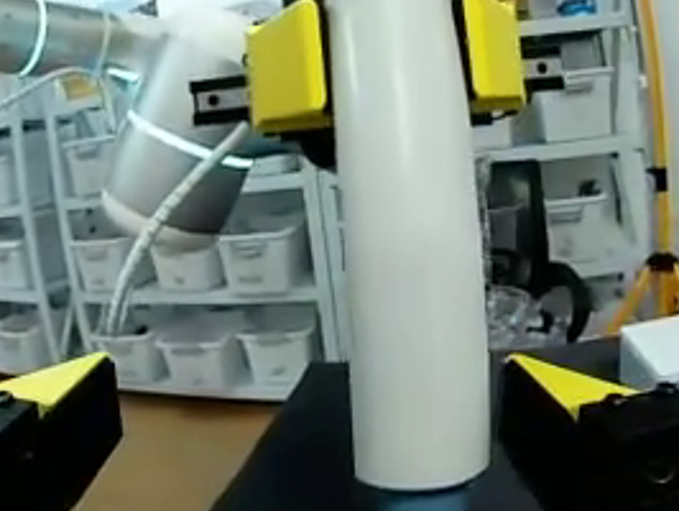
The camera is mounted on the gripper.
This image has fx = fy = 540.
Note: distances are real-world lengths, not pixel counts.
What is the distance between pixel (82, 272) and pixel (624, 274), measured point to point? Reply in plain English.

distance from pixel (82, 272) to pixel (624, 274) is roughly 2.23 m

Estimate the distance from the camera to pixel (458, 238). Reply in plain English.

The camera sees pixel (458, 238) at a depth of 0.08 m.

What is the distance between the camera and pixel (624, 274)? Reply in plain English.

The camera sees pixel (624, 274) at a depth of 1.92 m.

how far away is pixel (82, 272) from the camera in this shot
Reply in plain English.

The camera is separated from pixel (82, 272) by 2.15 m.

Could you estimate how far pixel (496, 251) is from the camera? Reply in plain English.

Seen from the camera, pixel (496, 251) lies at a depth of 1.55 m.

